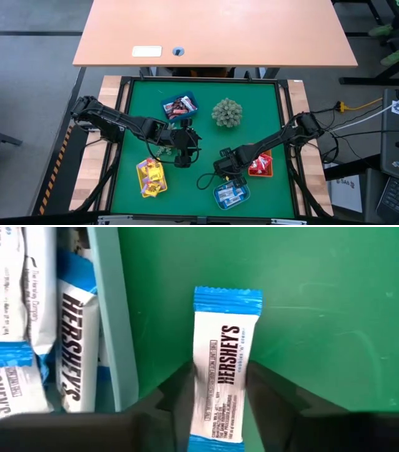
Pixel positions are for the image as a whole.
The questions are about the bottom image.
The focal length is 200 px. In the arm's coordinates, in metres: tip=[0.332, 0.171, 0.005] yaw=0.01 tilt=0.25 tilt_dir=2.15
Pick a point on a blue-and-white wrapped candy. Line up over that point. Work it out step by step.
Blue-and-white wrapped candy: pixel (224, 370)
Going straight down, the gripper lands at: (217, 374)
Error right in the picture ≈ 0.004 m
Error up in the picture ≈ 0.003 m
Picture right, in the arm's axes = (cos(yaw), sin(yaw)) = (cos(0.01), sin(0.01)) = (1.000, 0.010)
Picture up, in the arm's axes = (-sin(yaw), cos(yaw)) = (-0.010, 1.000)
Move = error right × picture right + error up × picture up = 0.004 × (1.000, 0.010) + 0.003 × (-0.010, 1.000) = (0.004, 0.003) m
Target = tip + move = (0.332, 0.171) + (0.004, 0.003) = (0.336, 0.174) m
Length of the move = √(0.004² + 0.003²) = 0.005 m
Lined up before the move (within 0.02 m)? 0.005 < 0.02, so yes
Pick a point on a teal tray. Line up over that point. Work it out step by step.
Teal tray: pixel (112, 321)
Going straight down, the gripper lands at: (217, 374)
Error right in the picture ≈ -0.042 m
Error up in the picture ≈ 0.029 m
Picture right, in the arm's axes = (cos(yaw), sin(yaw)) = (cos(0.01), sin(0.01)) = (1.000, 0.010)
Picture up, in the arm's axes = (-sin(yaw), cos(yaw)) = (-0.010, 1.000)
Move = error right × picture right + error up × picture up = -0.042 × (1.000, 0.010) + 0.029 × (-0.010, 1.000) = (-0.042, 0.029) m
Target = tip + move = (0.332, 0.171) + (-0.042, 0.029) = (0.290, 0.200) m
Length of the move = √((-0.042)² + 0.029²) = 0.051 m
Lined up before the move (within 0.02 m)? 0.051 ≥ 0.02, so no
